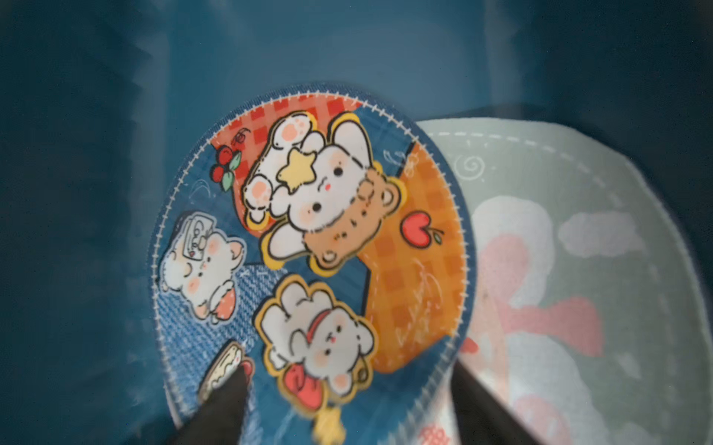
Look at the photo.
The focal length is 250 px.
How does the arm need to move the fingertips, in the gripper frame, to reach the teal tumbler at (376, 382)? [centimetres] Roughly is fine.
Not in this picture
